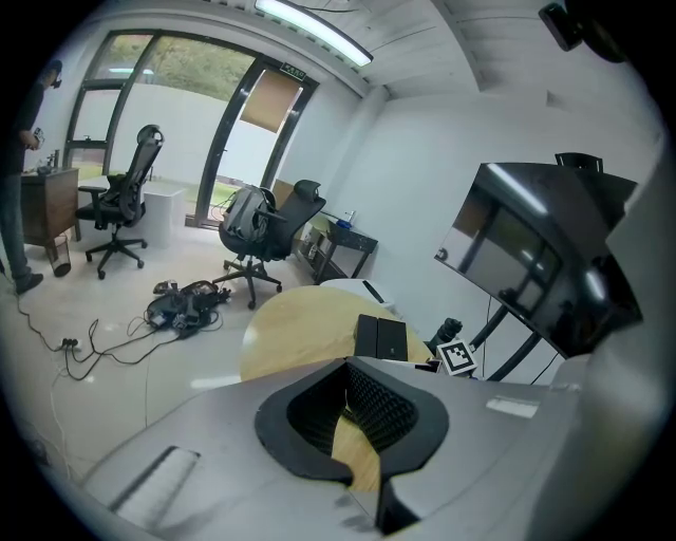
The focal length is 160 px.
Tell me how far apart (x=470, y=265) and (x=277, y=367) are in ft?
2.90

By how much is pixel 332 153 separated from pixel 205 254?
197.5 centimetres

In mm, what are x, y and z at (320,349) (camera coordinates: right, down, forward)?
(-42, 172, 325)

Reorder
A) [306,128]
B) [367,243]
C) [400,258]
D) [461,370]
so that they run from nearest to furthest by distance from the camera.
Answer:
[461,370]
[400,258]
[367,243]
[306,128]

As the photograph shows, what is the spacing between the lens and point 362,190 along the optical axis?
5.319 ft

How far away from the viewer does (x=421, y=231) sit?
113.0 centimetres

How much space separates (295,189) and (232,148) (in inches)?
49.19

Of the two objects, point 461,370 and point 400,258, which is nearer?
point 461,370

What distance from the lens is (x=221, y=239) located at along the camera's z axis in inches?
39.03

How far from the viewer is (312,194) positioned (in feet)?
3.98

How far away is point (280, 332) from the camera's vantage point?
0.31 m

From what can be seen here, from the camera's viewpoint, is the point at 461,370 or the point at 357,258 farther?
the point at 357,258

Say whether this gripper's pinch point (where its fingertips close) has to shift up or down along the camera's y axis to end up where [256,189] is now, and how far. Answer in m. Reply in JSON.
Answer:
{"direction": "up", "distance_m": 0.609}

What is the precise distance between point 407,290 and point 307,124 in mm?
2234

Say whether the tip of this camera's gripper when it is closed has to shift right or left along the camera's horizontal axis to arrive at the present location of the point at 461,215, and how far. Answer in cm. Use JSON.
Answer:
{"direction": "right", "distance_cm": 68.6}

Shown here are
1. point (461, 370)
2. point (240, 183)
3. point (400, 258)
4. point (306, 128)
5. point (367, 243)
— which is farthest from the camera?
point (240, 183)

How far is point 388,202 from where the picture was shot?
1.38 meters

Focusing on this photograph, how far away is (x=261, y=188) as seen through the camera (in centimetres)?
100.4

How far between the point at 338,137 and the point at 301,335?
7.854ft

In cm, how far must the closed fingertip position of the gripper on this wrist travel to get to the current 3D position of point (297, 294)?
37.4

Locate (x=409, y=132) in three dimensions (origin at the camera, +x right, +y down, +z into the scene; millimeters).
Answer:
(692, -1374, 1215)

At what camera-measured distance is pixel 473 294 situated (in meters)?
0.82

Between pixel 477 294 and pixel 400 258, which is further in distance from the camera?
pixel 400 258

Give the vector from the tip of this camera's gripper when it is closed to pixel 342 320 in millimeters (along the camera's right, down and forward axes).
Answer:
(1, 93, 341)

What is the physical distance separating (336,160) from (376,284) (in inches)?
64.39

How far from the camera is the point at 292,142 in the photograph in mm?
1609

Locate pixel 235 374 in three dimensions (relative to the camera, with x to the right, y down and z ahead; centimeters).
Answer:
(-56.0, 55.9, 67.1)
